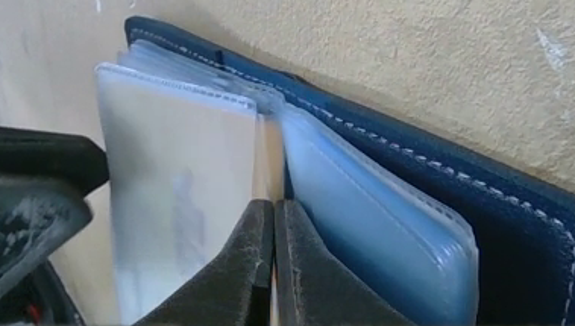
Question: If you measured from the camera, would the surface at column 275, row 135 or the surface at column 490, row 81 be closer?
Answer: the surface at column 490, row 81

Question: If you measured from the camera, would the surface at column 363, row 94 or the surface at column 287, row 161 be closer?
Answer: the surface at column 363, row 94

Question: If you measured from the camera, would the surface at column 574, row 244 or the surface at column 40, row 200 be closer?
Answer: the surface at column 574, row 244

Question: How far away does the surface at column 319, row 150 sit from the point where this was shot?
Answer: 130 mm

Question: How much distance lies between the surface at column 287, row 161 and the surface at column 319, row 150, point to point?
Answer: 14 mm

